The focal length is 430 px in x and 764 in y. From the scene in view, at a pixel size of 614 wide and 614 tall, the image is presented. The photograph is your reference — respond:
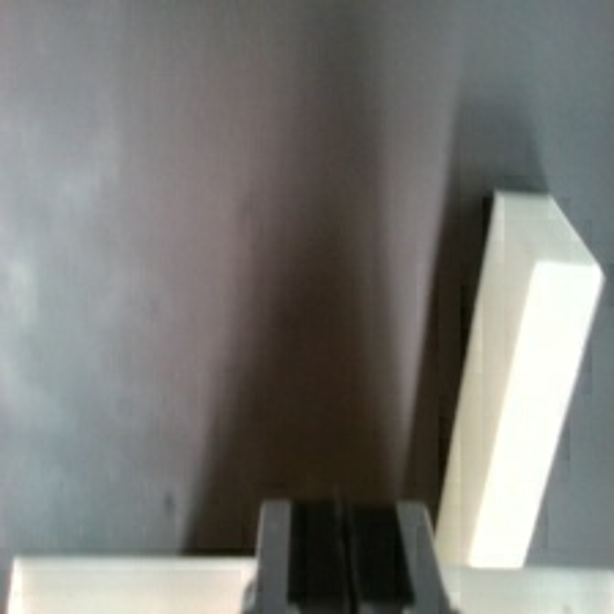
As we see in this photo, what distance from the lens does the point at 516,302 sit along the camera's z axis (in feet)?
0.45

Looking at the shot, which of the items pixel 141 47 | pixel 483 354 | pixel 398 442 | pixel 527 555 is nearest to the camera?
pixel 141 47

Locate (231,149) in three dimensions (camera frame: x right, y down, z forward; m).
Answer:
(-0.026, -0.028, 0.142)

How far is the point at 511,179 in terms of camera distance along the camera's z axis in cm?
14.9

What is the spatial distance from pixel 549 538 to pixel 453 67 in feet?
0.47

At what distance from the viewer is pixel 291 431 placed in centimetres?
18.0

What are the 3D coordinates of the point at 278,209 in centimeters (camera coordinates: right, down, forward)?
(-1.1, -1.8, 14.9)

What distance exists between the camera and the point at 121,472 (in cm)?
18.4

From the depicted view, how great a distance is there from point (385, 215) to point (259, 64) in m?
0.05

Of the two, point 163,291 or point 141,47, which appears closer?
point 141,47

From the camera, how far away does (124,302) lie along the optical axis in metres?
0.16

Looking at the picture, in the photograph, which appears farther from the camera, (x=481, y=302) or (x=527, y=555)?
(x=527, y=555)

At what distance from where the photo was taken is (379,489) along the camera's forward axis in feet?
0.63

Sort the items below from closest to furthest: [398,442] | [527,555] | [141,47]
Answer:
[141,47] → [398,442] → [527,555]

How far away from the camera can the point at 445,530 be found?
0.19m

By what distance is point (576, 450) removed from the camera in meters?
0.19

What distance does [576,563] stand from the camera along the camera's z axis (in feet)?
0.69

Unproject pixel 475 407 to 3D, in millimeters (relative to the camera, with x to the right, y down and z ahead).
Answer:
(61, 22, 162)

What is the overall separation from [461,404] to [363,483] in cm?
4.6

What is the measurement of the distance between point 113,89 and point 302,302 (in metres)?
0.07

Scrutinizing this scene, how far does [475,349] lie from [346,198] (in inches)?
2.34

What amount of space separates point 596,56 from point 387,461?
0.368 feet

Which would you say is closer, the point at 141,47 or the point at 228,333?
the point at 141,47
